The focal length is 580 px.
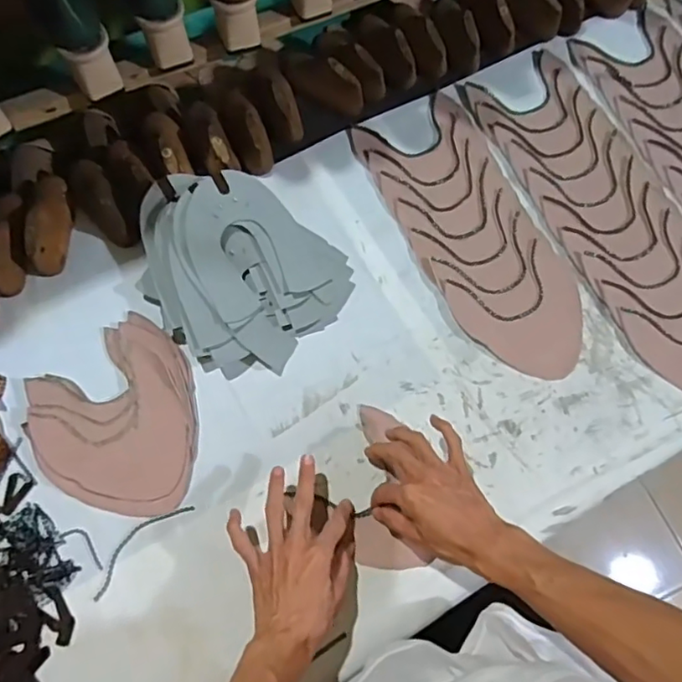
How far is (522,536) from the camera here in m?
0.52

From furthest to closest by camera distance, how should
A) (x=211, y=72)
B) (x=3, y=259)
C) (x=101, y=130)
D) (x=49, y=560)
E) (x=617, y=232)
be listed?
(x=211, y=72), (x=101, y=130), (x=617, y=232), (x=3, y=259), (x=49, y=560)

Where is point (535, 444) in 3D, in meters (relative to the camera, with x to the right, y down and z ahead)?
(0.226, 0.120, 0.671)

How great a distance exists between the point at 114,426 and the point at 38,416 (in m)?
0.08

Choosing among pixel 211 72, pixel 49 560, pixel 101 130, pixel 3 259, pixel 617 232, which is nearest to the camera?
pixel 49 560

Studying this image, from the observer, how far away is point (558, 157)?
79.5cm

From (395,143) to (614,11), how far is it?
41.5cm

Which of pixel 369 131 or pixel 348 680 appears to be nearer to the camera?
pixel 348 680

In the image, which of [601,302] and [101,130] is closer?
[601,302]

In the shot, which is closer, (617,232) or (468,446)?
(468,446)

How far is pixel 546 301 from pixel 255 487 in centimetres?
41.9

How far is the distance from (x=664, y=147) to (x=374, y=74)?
41.2cm

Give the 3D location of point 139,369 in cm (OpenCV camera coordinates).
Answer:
(-23.6, 3.3, 67.9)

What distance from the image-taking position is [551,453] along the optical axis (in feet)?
2.18

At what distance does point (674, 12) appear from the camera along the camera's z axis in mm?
889

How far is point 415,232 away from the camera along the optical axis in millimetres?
753

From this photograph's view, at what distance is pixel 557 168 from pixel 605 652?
60.2cm

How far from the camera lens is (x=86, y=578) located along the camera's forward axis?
61.2 centimetres

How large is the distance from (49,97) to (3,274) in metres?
0.21

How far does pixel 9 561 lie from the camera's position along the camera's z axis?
24.18 inches

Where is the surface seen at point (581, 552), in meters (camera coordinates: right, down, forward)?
(0.653, 0.573, 1.566)

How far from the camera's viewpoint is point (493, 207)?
0.77m

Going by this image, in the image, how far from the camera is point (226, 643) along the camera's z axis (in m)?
0.59
